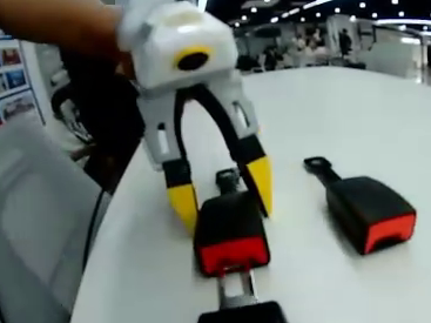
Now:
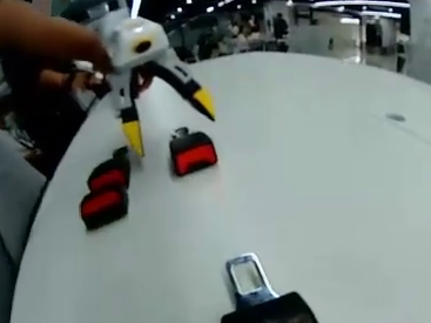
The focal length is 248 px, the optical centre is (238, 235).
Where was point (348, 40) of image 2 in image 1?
[409, 61]
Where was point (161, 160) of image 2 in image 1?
[303, 206]
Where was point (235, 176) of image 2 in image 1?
out of view
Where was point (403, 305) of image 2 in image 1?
out of view
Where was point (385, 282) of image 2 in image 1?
out of view
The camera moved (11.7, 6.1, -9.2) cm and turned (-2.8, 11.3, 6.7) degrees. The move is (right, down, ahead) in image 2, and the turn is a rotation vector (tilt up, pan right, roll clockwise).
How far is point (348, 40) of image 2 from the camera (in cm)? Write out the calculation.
Match in image 1: (409, 61)
Lens distortion: too large to triangulate
Depth by eye ≈ 354.2 cm
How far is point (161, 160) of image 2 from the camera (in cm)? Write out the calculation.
Match in image 1: (303, 206)
Lens distortion: too large to triangulate
Depth by eye ≈ 31.6 cm
